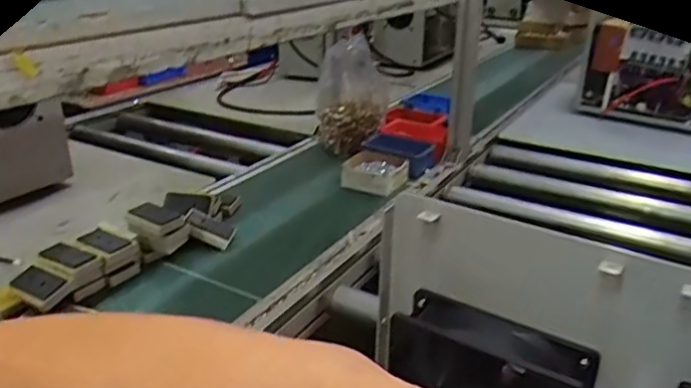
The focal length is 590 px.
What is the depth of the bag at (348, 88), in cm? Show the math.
Edge pixels: (355, 34), (349, 157)
Real span ≈ 27.7 cm
Span in pixels = √((355 - 349)² + (157 - 34)²) = 123 px
Depth = focal length × real span / span in pixels = 590 × 27.7 / 123 = 132.9 cm
